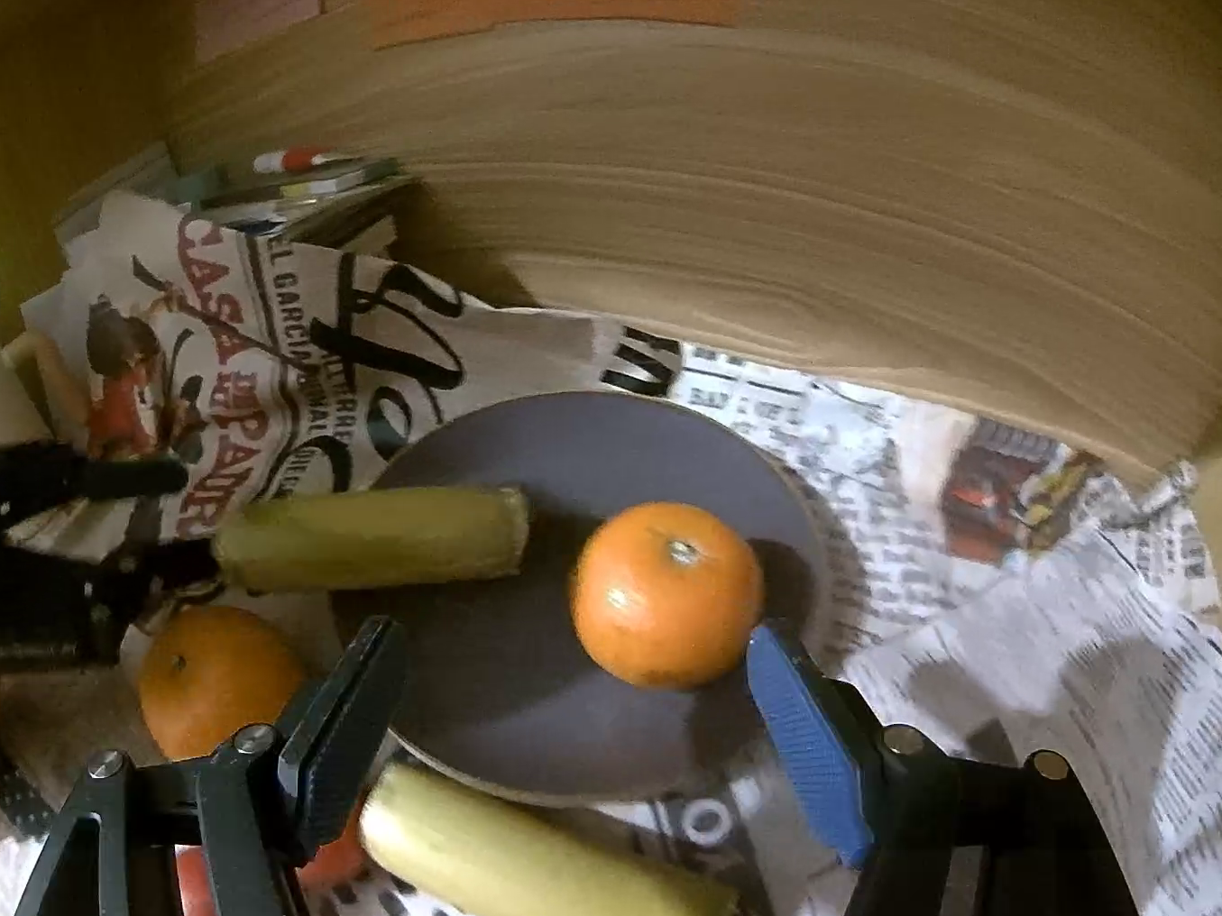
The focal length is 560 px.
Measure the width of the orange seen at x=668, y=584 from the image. ~0.063 metres
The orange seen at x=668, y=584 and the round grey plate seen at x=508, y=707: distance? ~0.069 metres
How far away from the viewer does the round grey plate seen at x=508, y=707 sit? ~0.178 metres
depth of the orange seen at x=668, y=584 ~0.168 metres
